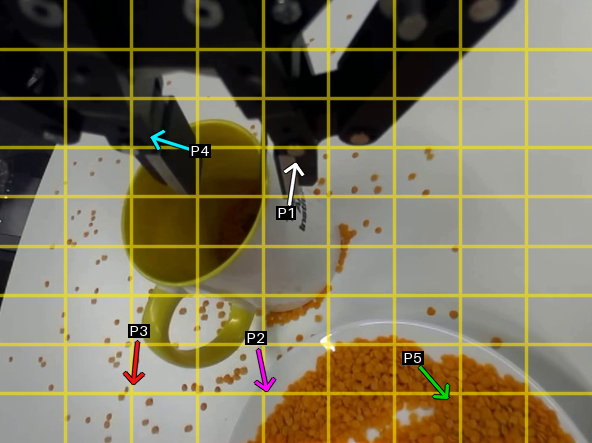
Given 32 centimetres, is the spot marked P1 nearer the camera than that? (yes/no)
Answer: yes
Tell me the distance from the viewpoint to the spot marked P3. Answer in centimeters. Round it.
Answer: 30
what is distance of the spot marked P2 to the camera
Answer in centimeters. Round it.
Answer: 24
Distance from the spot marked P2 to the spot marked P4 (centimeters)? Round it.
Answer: 16
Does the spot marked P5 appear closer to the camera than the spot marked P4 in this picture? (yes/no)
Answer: no
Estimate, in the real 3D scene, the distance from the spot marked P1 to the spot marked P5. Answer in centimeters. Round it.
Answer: 14
